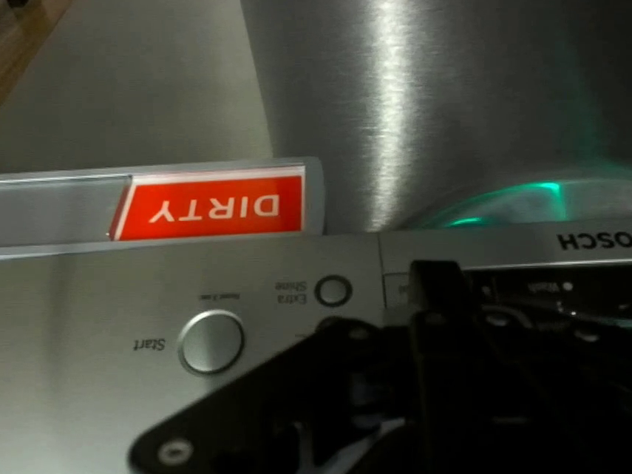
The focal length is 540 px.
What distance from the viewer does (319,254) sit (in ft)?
0.66

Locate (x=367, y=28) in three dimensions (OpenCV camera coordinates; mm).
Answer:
(34, -135, 351)

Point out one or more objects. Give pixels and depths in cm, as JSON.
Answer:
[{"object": "round Start button", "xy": [211, 342], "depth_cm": 18.3}, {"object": "red DIRTY sign", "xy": [213, 205], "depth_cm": 23.4}, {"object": "smaller Extra Shine button", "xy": [333, 290], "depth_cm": 19.1}]

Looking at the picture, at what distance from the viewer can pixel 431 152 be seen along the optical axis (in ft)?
0.86

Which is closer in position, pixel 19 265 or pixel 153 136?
pixel 19 265

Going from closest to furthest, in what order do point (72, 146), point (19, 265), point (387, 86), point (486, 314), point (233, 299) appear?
point (486, 314)
point (233, 299)
point (19, 265)
point (72, 146)
point (387, 86)

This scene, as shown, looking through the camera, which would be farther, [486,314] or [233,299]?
[233,299]

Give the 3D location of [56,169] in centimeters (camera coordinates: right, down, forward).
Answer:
(-12.5, -3.2, 26.7)

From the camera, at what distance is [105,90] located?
31.4cm

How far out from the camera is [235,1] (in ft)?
1.27

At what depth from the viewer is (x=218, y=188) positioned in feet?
0.79

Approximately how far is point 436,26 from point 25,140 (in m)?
0.25

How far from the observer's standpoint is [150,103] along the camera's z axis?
30.4 centimetres

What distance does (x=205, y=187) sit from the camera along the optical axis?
0.796 feet

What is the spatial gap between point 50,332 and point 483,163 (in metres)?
0.20

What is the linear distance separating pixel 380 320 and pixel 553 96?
183mm

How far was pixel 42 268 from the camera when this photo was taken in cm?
21.2

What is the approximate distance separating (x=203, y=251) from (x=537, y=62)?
22.8 cm
